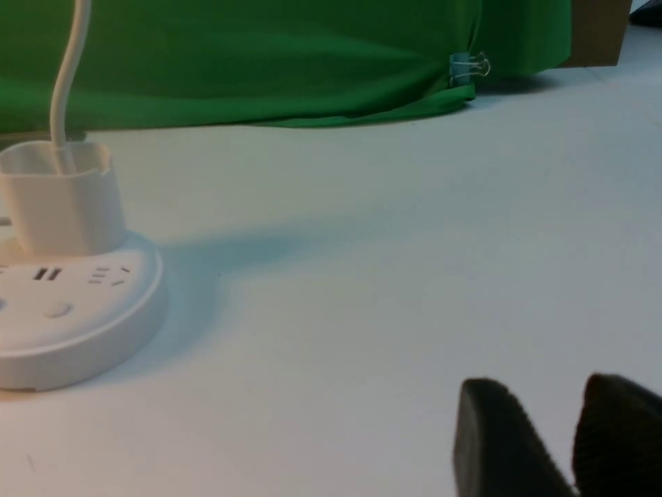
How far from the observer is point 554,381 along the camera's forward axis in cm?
31.7

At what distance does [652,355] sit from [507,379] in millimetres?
79

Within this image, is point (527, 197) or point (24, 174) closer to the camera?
point (24, 174)

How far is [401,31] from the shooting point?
62.2cm

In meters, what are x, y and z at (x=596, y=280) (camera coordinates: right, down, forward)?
(0.163, 0.020, 0.390)

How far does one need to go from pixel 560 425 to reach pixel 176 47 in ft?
1.641

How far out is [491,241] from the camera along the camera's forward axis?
43.4 centimetres

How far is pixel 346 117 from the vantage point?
2.112 ft

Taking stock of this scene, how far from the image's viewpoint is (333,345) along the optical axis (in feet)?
1.145

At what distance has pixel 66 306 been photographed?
337 mm

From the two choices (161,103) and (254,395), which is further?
(161,103)

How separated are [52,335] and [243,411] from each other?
0.107 m

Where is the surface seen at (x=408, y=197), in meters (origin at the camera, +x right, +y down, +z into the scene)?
(0.061, -0.040, 0.493)

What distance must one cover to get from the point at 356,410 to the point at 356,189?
239mm

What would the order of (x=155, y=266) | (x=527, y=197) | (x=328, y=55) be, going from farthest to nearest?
1. (x=328, y=55)
2. (x=527, y=197)
3. (x=155, y=266)

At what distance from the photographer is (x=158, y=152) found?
587 millimetres

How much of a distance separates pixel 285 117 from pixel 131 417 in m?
0.404

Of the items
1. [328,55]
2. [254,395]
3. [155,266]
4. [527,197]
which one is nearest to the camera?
[254,395]

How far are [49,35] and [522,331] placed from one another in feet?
1.686

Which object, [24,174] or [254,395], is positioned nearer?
[254,395]

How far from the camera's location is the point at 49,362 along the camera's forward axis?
1.040ft

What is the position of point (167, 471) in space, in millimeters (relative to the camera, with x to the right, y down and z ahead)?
(-73, 100, 277)

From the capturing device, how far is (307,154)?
0.571 m
